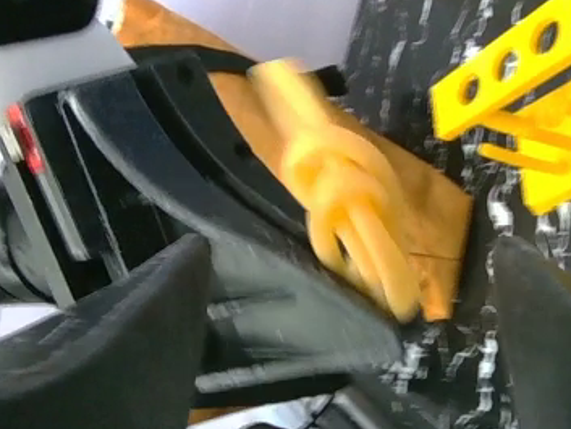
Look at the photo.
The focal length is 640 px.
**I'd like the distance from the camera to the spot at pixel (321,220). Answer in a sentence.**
From the lens, the spot at pixel (321,220) is about 17.0 centimetres away.

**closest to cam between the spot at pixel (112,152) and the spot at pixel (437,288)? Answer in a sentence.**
From the camera's viewpoint, the closer of the spot at pixel (112,152) and the spot at pixel (437,288) is the spot at pixel (112,152).

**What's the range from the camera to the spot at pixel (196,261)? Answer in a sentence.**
Looking through the camera, the spot at pixel (196,261) is about 13.3 centimetres away.

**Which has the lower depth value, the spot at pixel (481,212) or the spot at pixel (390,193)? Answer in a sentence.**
In this photo, of the spot at pixel (481,212) and the spot at pixel (390,193), the one closer to the camera is the spot at pixel (390,193).

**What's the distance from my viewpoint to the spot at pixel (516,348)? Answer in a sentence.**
In this image, the depth of the spot at pixel (516,348) is roughly 11.9 centimetres.

